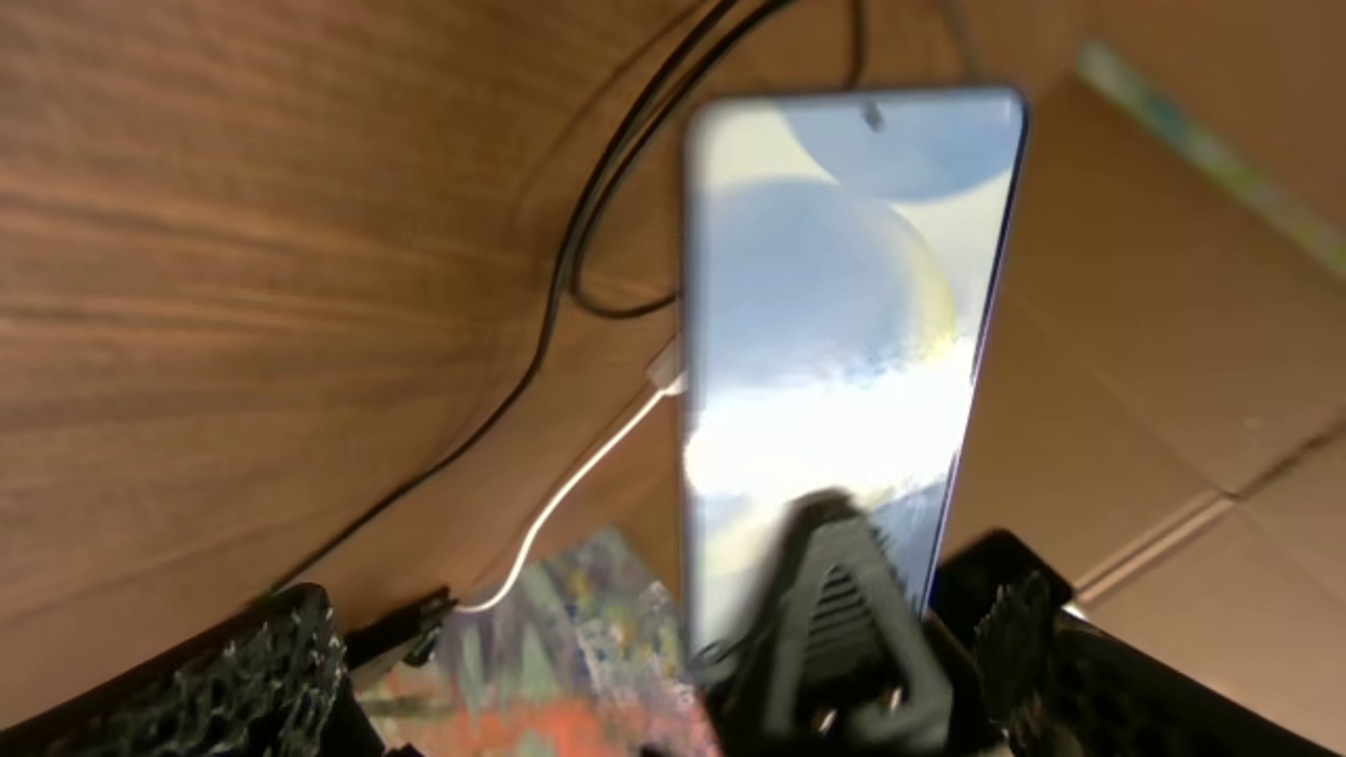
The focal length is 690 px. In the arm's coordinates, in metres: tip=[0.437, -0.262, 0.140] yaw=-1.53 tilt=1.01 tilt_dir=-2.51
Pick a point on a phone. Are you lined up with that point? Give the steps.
Phone: pixel (852, 181)
Where the gripper would land if lowered vertically: (172, 9)
Gap right in the picture ≈ 0.079 m
Gap up in the picture ≈ -0.011 m
Picture right, in the arm's axes = (cos(yaw), sin(yaw)) = (cos(-1.53), sin(-1.53)) = (0.041, -0.999)
Picture up, in the arm's axes = (-sin(yaw), cos(yaw)) = (0.999, 0.041)
Move = gap right × picture right + gap up × picture up = 0.079 × (0.041, -0.999) + (-0.011) × (0.999, 0.041) = (-0.008, -0.079) m
Target = tip + move = (0.437, -0.262) + (-0.008, -0.079) = (0.429, -0.341) m
Length of the move = √((-0.008)² + (-0.079)²) = 0.079 m
Lined up (within 0.02 m)? 0.079 ≥ 0.02, so no
